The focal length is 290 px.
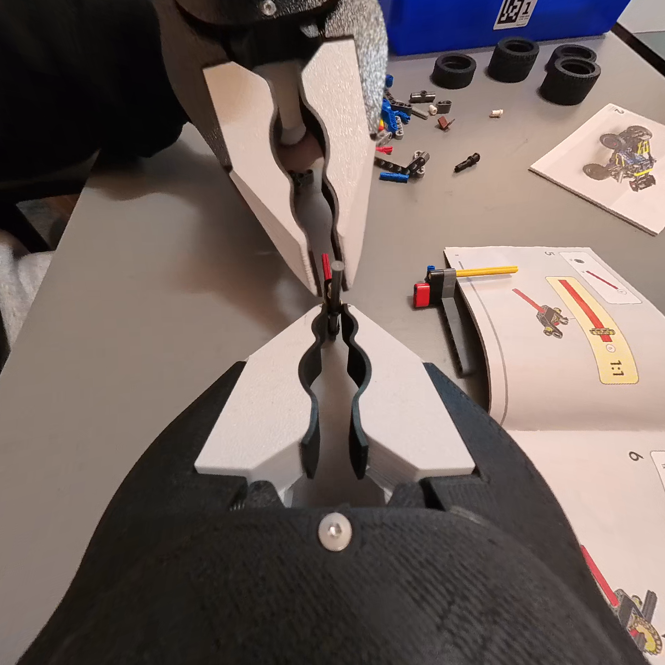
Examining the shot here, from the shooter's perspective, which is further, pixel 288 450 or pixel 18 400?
pixel 18 400

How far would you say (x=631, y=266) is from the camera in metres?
0.195

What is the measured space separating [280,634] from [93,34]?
1.003 feet

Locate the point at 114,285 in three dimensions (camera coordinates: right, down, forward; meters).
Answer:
(-0.152, -0.033, 0.200)

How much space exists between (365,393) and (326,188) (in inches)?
3.72

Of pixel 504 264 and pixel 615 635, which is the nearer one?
pixel 615 635

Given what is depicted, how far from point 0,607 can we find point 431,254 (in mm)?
290

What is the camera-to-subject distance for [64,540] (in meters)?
0.136

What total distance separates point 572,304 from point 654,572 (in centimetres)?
12.8

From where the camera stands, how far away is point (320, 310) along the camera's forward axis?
0.125 meters

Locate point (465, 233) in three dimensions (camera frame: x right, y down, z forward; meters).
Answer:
(0.101, -0.075, 0.214)

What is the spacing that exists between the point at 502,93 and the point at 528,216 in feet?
0.587

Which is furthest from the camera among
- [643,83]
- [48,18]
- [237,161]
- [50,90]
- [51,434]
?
[643,83]

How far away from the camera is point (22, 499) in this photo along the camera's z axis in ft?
0.471

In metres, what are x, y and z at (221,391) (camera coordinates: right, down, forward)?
(-0.032, 0.017, 0.083)

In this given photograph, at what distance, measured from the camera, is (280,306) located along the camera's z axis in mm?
190

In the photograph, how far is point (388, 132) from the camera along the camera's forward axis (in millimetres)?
259

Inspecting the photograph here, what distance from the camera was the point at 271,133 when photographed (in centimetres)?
12.2

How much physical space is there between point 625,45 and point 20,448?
672 millimetres

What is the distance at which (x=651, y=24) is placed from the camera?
0.353 metres

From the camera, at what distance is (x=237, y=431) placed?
0.235ft

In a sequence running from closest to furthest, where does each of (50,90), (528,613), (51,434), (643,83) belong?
(528,613) < (51,434) < (50,90) < (643,83)
